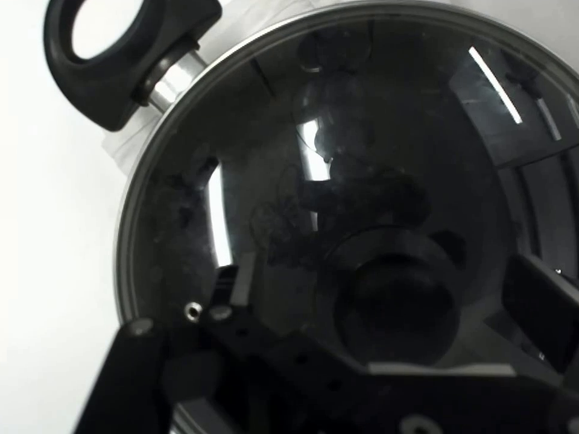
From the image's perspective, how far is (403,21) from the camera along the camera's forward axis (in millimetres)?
190

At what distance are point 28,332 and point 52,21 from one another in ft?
0.78

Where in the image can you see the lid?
[406,121]

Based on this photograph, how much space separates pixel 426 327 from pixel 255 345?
0.258 ft

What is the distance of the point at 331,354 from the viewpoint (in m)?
0.10

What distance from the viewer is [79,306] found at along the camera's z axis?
1.071 feet

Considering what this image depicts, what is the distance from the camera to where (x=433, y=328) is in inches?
6.14

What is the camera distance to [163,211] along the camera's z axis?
20.9cm

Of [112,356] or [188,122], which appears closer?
[112,356]

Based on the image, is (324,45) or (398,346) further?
(324,45)

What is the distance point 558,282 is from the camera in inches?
5.17

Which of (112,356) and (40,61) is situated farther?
(40,61)

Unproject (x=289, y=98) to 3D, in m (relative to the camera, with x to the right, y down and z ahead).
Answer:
(0.000, -0.055, 0.204)

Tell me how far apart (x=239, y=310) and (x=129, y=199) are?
107 mm

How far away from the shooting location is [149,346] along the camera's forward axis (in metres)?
0.10

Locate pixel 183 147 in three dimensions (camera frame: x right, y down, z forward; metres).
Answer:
(-0.048, -0.032, 0.204)

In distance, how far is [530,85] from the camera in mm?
194

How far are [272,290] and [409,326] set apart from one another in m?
0.06
